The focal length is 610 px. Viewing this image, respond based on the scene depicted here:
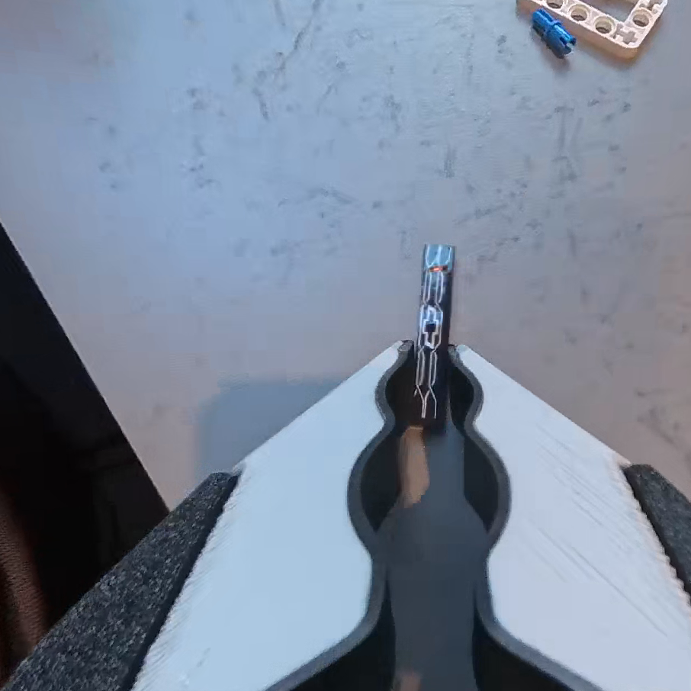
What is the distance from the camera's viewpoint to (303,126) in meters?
0.18

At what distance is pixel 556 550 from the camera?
76 millimetres

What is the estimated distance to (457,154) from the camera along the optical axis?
174mm

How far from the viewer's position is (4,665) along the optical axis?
189mm

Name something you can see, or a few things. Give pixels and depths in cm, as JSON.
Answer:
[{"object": "grey table", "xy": [260, 127], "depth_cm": 18.4}, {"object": "white curved beam", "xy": [593, 10], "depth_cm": 18.1}, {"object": "thin black printed strip", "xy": [433, 317], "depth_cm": 15.3}]

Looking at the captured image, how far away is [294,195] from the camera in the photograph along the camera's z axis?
6.91 inches

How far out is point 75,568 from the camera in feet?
0.76

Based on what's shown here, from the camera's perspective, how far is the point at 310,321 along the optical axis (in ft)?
0.53

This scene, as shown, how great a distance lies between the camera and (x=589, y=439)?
0.316ft
